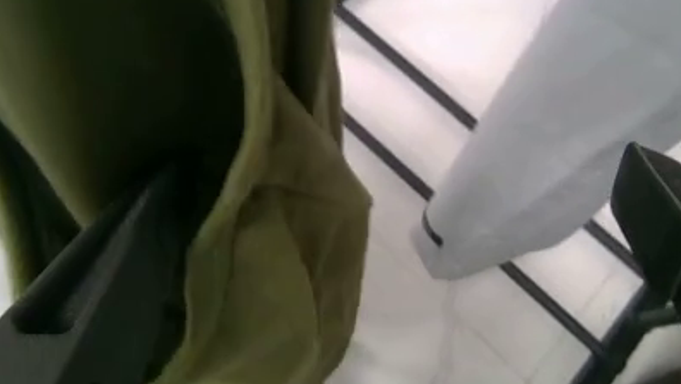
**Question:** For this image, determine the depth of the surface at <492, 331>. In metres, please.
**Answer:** About 0.820 m.

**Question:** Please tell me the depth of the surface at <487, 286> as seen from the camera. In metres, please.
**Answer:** About 0.840 m.

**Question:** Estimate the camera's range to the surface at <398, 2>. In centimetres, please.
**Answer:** About 99.2 cm.

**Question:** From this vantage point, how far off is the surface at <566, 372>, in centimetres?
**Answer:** About 80.0 cm.

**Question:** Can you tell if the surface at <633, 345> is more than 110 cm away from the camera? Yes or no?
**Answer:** No.

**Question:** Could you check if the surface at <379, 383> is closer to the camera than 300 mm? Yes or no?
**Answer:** No.

